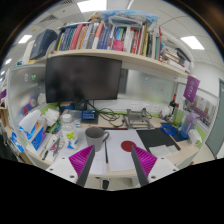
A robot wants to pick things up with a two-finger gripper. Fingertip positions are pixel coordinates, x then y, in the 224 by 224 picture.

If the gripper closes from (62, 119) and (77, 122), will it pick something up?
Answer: Yes

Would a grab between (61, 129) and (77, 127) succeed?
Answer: No

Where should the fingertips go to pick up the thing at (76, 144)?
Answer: [[60, 123], [74, 122]]

